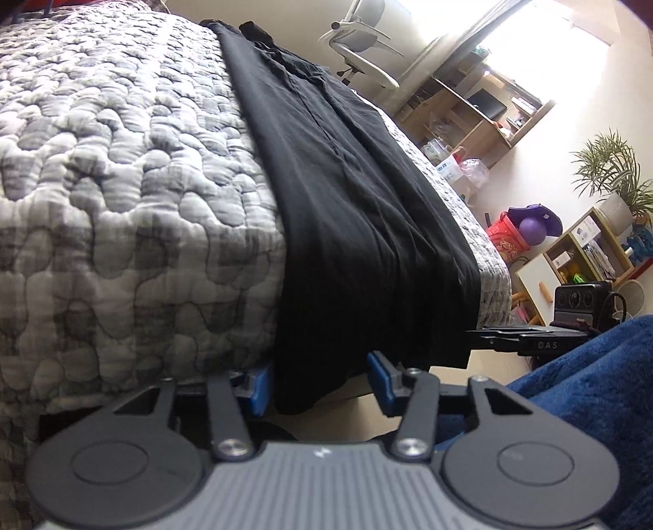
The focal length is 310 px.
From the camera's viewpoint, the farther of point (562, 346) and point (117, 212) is point (562, 346).
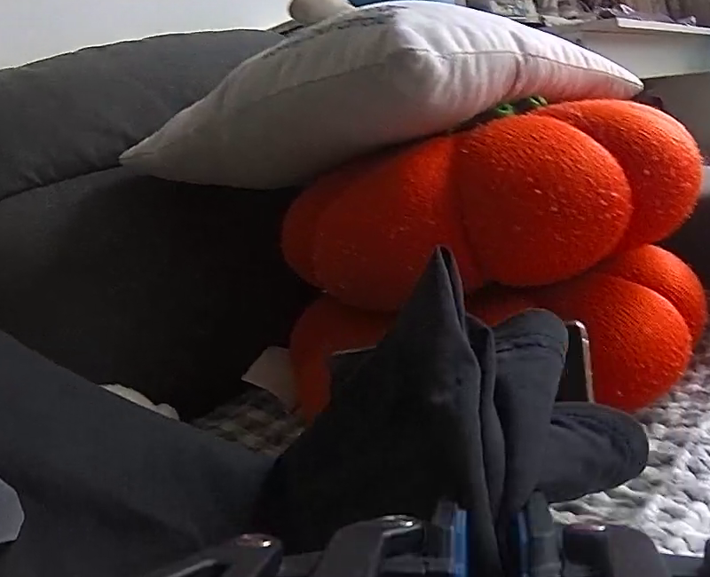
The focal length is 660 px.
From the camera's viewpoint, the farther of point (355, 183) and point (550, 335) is point (355, 183).
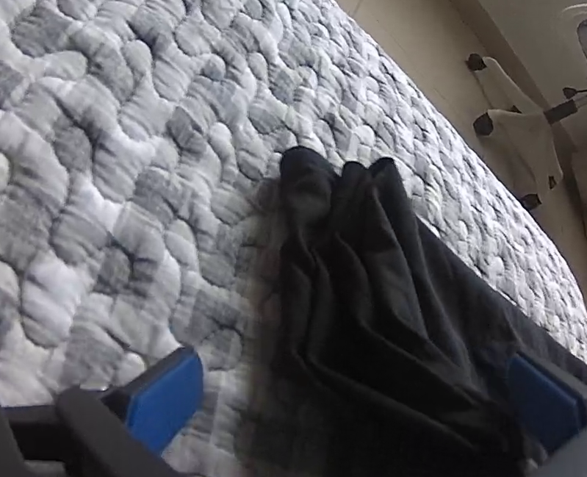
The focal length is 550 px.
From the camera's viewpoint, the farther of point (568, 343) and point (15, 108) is point (568, 343).
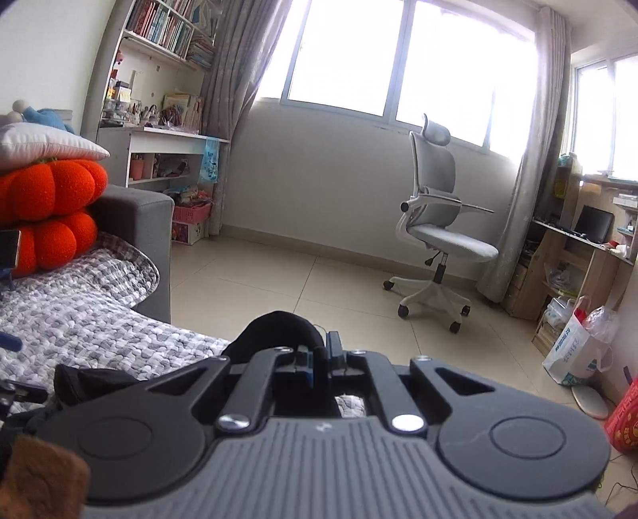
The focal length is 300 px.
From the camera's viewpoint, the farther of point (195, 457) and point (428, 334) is point (428, 334).
